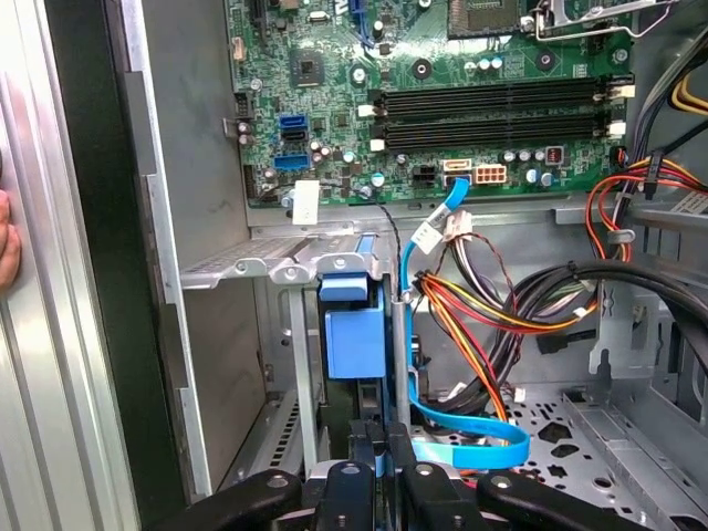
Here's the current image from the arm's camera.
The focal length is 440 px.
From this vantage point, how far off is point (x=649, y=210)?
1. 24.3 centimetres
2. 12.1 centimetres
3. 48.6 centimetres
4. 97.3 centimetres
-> 1
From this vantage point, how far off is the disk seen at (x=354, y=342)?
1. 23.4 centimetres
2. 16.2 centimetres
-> 2
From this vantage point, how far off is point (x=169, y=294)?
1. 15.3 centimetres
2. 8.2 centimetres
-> 1
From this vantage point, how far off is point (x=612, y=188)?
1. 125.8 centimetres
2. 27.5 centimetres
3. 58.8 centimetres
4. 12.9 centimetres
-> 2
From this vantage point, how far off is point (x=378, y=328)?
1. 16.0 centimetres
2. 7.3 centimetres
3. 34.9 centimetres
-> 1
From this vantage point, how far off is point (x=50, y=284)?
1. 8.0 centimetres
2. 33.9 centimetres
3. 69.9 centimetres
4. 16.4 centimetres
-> 2
